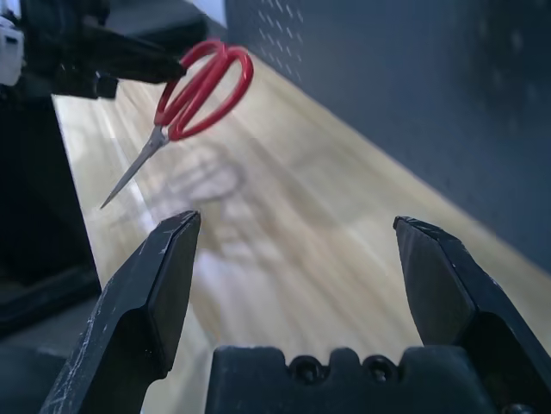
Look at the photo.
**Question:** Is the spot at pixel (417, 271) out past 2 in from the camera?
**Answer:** yes

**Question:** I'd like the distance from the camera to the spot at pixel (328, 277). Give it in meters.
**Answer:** about 0.251 m

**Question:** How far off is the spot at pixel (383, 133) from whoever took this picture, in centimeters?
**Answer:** about 34.9 cm

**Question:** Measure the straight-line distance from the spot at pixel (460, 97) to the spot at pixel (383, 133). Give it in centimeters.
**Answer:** about 9.2 cm

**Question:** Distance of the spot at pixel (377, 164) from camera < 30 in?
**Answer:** yes

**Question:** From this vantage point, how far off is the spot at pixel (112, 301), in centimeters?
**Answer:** about 7.8 cm

